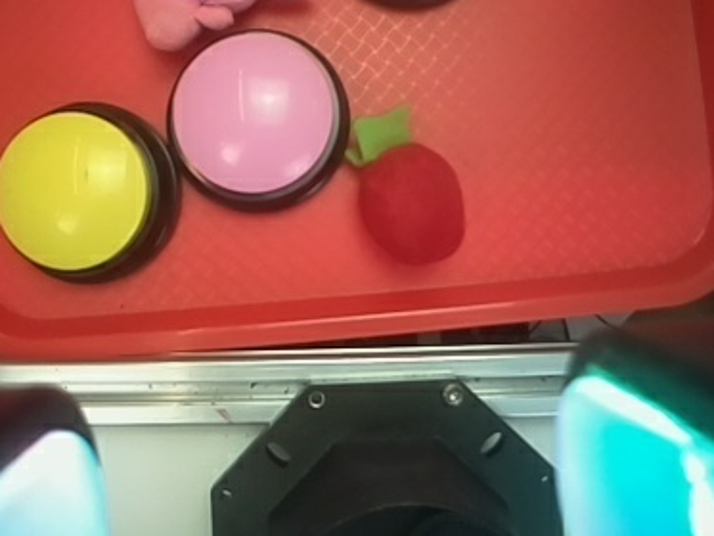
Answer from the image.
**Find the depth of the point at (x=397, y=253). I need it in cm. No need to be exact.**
28 cm

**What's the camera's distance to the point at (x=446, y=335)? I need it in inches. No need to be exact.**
12 in

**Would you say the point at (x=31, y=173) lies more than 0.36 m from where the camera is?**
no

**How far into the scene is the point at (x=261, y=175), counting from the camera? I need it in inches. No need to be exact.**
11 in

